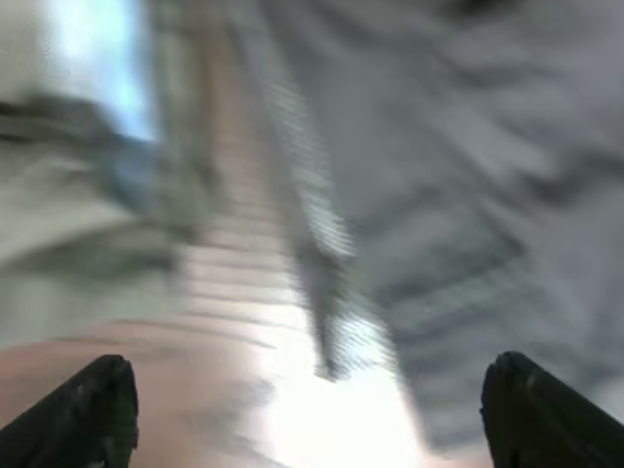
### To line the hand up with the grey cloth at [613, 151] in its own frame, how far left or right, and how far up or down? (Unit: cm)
11.5 to the right, 2.0 down

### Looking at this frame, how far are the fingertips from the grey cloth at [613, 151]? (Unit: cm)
17.9

